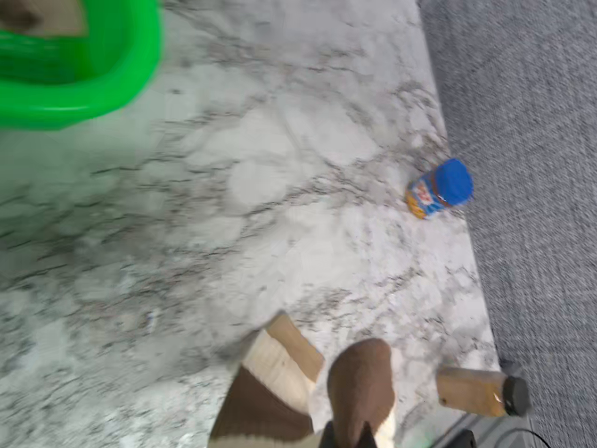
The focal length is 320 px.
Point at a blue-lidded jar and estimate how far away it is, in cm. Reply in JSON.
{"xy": [442, 188], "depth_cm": 41.4}
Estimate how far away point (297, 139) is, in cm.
35.8
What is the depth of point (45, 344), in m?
0.205
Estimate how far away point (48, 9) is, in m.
0.218
